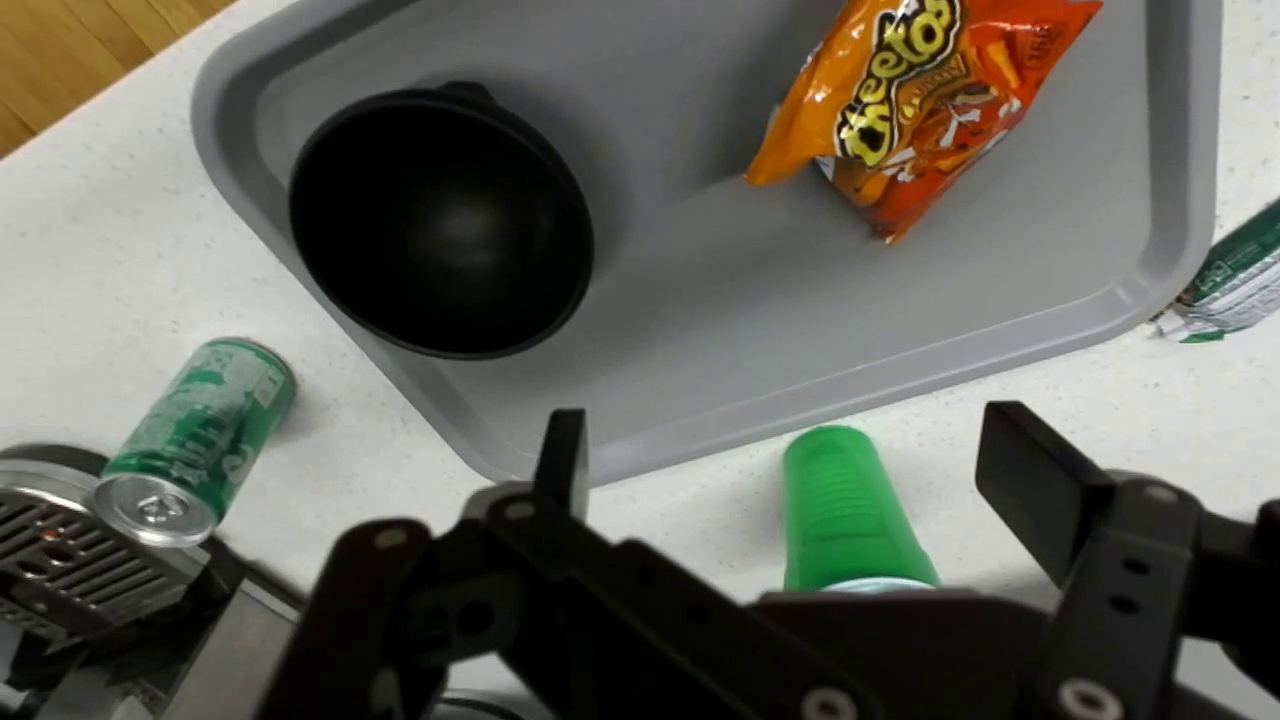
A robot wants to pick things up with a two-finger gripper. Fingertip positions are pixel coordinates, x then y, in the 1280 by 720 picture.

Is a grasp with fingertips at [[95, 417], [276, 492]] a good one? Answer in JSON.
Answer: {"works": true}

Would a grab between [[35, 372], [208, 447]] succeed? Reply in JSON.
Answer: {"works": false, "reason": "finger_hits_object"}

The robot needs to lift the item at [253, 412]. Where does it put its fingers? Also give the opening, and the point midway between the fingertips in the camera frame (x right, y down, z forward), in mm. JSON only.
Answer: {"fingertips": [[103, 429], [259, 497]], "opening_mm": 78, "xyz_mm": [-235, 58, 372]}

